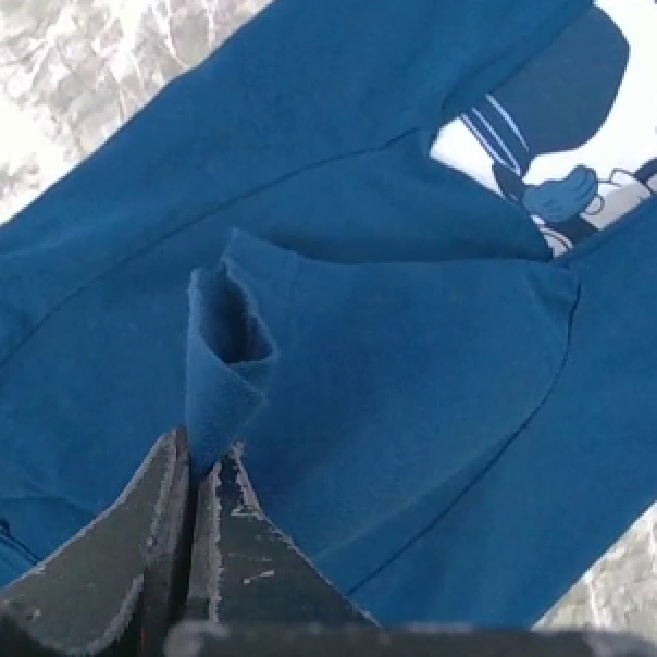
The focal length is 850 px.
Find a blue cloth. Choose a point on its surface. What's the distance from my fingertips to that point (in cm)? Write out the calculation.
Where the fingertips would meet: at (202, 459), depth ≈ 14.9 cm
Blue cloth: at (460, 405), depth ≈ 28.2 cm
Forward = object depth − fingertip depth = 28.2 − 14.9 = 13.3 cm
Right of the fingertips ≈ 8.0 cm
Down from the fingertips ≈ -0.2 cm
Distance = √(forward² + right² + down²) = √(13.3² + 8.0² + (-0.2)²) = 15.5 cm
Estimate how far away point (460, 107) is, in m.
0.328
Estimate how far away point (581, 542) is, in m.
0.319
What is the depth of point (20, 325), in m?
0.302
